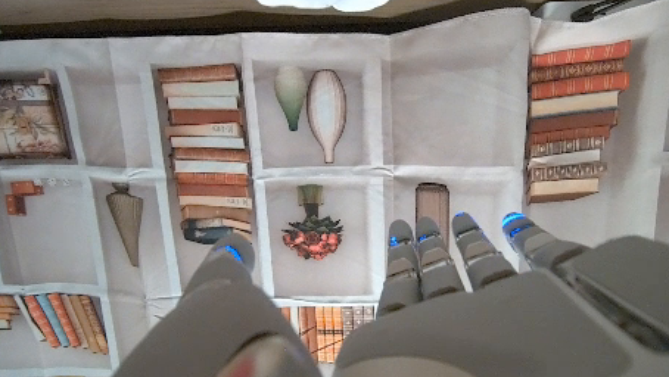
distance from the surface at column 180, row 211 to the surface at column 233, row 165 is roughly 0.123 m
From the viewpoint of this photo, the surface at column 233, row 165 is 0.528 m away.
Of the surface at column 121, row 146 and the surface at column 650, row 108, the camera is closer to the surface at column 650, row 108.
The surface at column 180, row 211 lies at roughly 0.562 m from the camera.
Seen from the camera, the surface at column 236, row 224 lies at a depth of 0.545 m.
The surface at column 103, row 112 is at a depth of 0.559 m.
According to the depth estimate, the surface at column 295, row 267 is 0.543 m from the camera.
